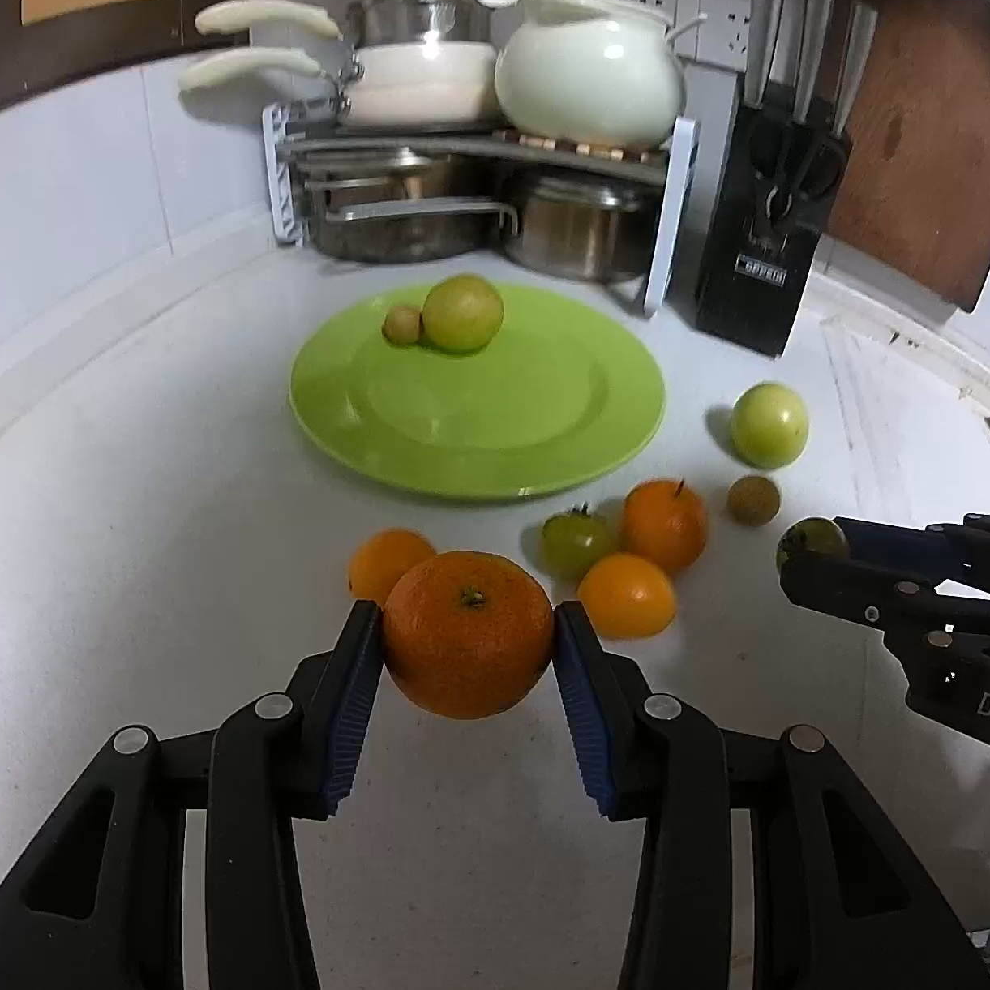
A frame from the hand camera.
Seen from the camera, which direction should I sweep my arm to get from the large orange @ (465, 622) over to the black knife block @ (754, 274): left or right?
Right.

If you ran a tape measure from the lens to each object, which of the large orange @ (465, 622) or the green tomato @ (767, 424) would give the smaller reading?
The large orange.

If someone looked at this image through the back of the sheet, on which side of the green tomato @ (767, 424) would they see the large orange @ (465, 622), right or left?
Right.

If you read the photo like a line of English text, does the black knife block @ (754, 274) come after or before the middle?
After.

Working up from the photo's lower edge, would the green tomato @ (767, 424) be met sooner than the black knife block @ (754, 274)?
Yes.

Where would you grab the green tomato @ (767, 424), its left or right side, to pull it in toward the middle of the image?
Left.

